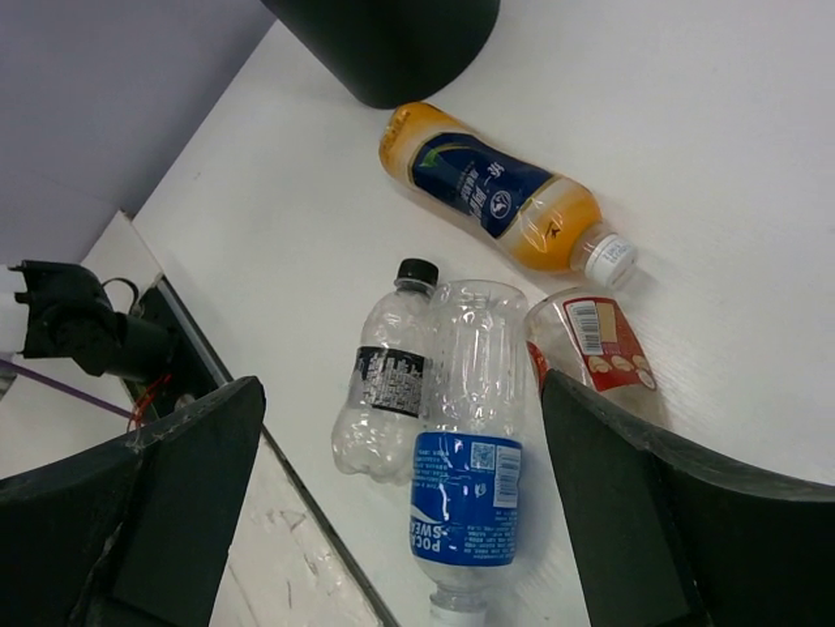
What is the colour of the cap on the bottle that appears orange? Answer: The cap of the orange bottle is white.
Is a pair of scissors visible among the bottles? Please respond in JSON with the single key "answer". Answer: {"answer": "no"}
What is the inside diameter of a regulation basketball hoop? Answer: Approximately 45 centimetres (18 inches).
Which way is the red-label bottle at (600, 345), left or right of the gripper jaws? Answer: Right
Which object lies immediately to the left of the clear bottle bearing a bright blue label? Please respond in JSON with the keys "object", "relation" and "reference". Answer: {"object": "small clear bottle with a black cap", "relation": "next to", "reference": "clear bottle with a bright blue label"}
